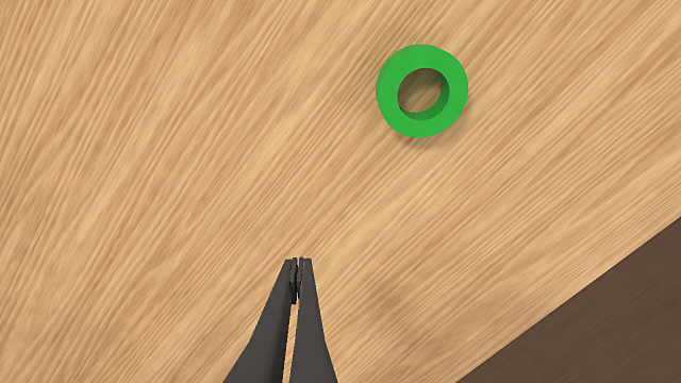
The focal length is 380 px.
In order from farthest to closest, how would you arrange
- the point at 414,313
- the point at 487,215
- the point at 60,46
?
1. the point at 414,313
2. the point at 487,215
3. the point at 60,46

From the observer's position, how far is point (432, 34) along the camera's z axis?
0.234 meters

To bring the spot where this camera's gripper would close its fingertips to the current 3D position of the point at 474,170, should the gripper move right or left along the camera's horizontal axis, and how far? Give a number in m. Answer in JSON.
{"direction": "right", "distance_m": 0.117}

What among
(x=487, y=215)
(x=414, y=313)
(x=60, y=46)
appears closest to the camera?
(x=60, y=46)

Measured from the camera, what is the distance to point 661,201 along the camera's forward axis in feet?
0.955

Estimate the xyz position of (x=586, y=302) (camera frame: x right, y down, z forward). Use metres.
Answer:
(0.952, 0.430, 1.469)

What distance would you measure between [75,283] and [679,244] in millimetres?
1766

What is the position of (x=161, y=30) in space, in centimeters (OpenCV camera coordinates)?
(-10.9, -9.8, 23.0)

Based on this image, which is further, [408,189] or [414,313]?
[414,313]

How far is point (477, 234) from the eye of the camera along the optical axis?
0.301 m

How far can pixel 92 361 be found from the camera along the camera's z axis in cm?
35.8

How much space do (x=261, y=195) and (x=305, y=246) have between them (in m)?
0.056

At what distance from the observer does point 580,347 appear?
1.581m

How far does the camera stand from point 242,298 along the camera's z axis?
1.072 feet

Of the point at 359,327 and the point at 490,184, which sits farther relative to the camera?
the point at 359,327

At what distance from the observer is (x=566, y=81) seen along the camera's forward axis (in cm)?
24.9

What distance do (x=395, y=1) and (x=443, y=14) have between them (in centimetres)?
3.0

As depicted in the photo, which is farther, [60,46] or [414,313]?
[414,313]

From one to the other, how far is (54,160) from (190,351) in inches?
7.96

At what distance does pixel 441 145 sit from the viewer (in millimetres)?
267

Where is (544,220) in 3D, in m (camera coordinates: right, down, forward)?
(0.159, 0.023, 0.297)

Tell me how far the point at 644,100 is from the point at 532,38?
9.3 centimetres

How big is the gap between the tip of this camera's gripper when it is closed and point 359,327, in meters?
0.188

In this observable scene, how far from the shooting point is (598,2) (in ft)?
0.748

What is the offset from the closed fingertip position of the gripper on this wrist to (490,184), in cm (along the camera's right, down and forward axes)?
(13.0, -4.2, 10.0)

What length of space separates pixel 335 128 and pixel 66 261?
243mm

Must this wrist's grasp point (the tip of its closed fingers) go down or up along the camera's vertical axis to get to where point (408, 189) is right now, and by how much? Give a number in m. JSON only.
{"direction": "up", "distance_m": 0.038}
